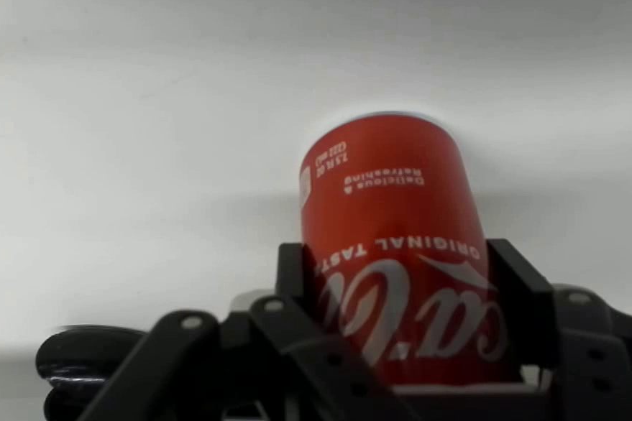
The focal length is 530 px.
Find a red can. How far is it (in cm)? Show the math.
Position in the image: (393, 236)
Edges: (311, 280), (484, 237)
Size in the image = √((484 − 311)² + (280 − 237)²) = 178 px
Real size ≈ 5.1 cm
Depth = focal length × real size / size in the image = 530 × 5.1 / 178 = 15.2 cm
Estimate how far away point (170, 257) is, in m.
0.233
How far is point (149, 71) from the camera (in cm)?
15.5
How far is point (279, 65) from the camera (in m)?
0.154
